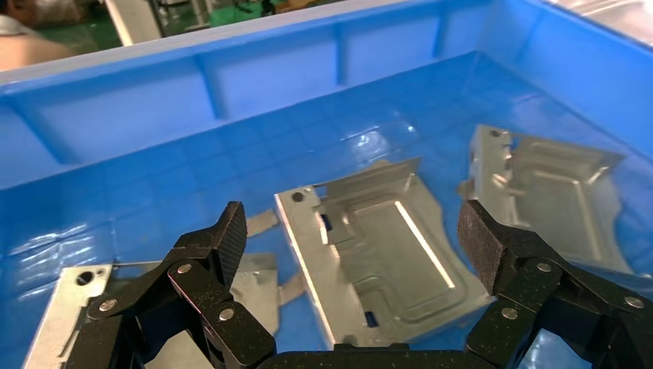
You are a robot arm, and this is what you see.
1. the depth at the surface at [577, 165]? Use cm.
~28.4 cm.
